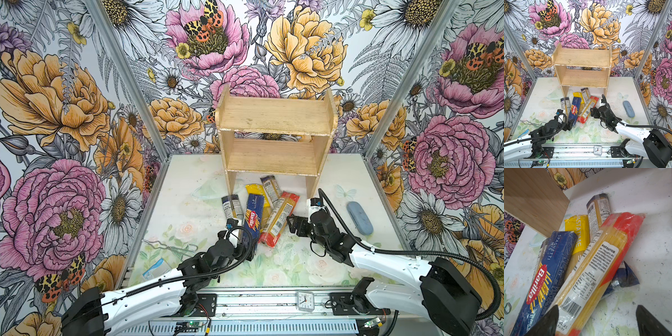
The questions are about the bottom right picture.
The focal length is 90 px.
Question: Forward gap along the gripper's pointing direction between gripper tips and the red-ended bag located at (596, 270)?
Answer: 65 millimeters

